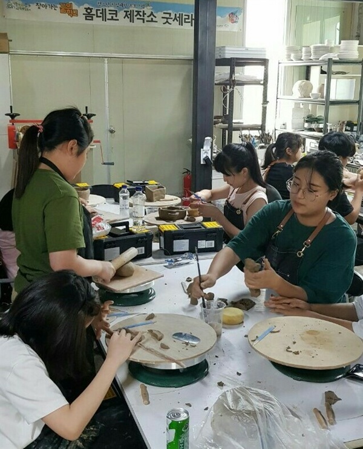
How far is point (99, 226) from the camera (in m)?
2.646
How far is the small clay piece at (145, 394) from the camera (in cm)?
142.1
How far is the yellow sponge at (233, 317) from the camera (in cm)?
186.4
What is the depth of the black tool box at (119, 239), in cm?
260.4
